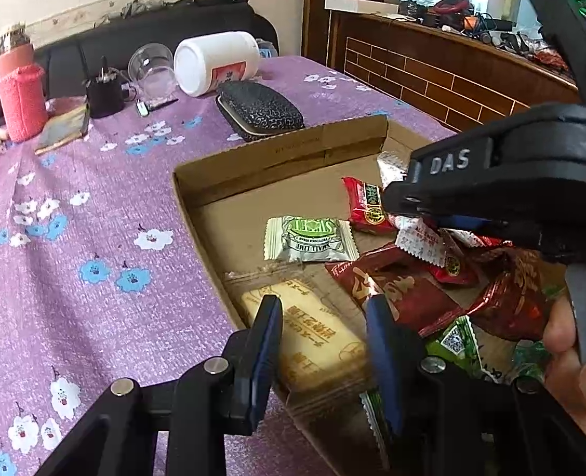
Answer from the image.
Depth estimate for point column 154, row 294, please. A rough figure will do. Point column 154, row 294 has a depth from the camera of 17cm.
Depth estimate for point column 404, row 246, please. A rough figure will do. Point column 404, row 246 has a depth from the camera of 16cm.
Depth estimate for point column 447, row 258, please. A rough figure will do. Point column 447, row 258 has a depth from the camera of 17cm.
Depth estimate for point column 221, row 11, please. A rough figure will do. Point column 221, row 11 has a depth from the camera of 116cm.
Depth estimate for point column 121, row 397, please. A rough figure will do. Point column 121, row 397 has a depth from the camera of 7cm.
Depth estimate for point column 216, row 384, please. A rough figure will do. Point column 216, row 384 has a depth from the camera of 8cm.
